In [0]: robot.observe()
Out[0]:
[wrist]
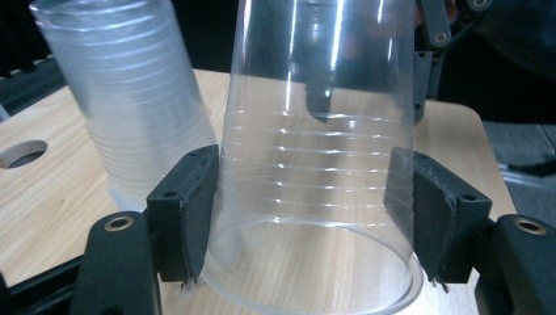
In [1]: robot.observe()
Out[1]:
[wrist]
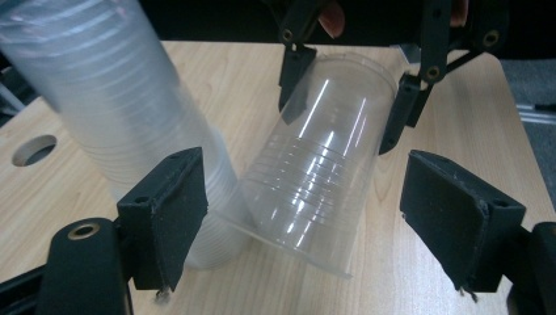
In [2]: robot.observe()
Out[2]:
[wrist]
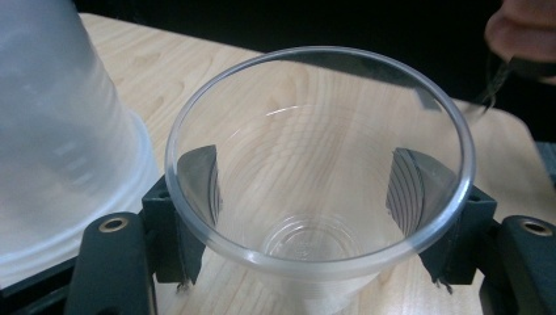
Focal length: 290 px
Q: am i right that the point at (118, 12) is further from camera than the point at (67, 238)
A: yep
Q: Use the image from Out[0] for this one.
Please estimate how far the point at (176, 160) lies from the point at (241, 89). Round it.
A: 3 in
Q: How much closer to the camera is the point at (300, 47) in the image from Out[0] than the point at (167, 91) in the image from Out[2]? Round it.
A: 8 in
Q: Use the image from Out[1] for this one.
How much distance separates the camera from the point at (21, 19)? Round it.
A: 4 in
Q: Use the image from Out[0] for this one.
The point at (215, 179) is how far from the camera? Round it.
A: 4 in
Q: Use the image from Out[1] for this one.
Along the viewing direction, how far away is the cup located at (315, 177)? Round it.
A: 5 in
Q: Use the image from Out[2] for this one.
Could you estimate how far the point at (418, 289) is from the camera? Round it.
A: 6 in
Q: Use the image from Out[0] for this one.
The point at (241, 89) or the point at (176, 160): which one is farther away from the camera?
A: the point at (176, 160)
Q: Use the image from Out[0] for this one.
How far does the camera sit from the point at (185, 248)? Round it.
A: 3 in
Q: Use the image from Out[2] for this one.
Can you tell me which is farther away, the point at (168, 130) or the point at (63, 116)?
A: the point at (168, 130)
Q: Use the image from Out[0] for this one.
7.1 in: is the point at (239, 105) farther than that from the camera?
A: nope
